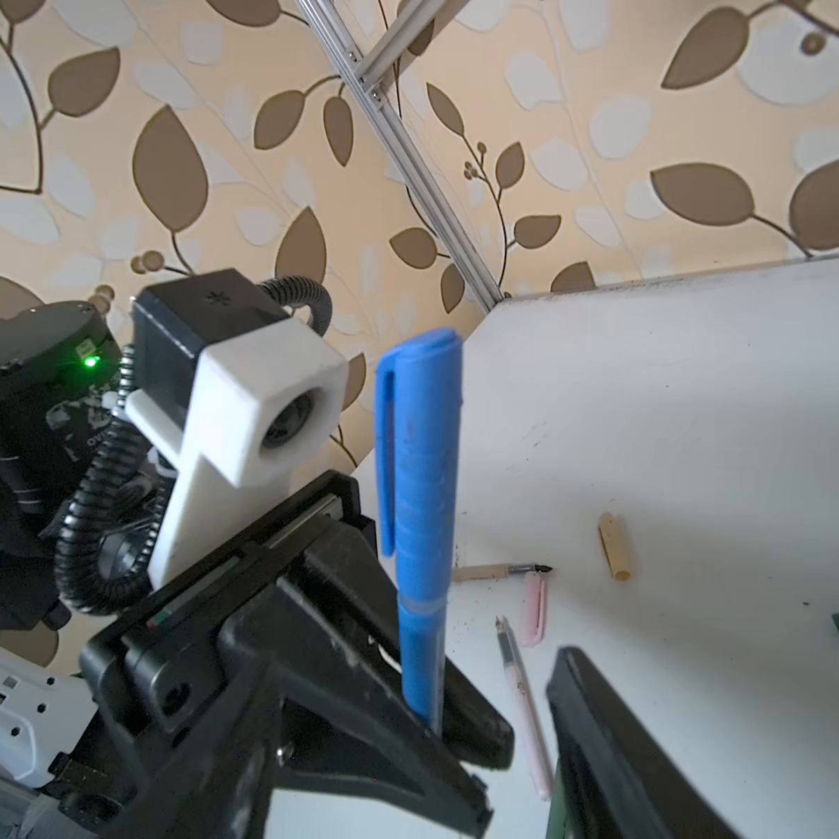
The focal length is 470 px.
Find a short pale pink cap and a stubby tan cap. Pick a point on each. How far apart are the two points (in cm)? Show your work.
Short pale pink cap: at (534, 607), depth ≈ 38.6 cm
Stubby tan cap: at (616, 546), depth ≈ 37.4 cm
Difference across the image ≈ 8.0 cm
Depth difference = 38.6 - 37.4 = 1.2 cm
Distance = √(difference across the image² + depth difference²) = √(8.0² + 1.2²) = 8.1 cm
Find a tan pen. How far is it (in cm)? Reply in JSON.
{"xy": [499, 572], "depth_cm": 43.0}
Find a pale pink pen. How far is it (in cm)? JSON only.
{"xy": [517, 676], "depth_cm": 35.5}
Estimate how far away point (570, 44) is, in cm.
52.6
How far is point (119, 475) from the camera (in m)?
0.14
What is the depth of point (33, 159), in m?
0.59
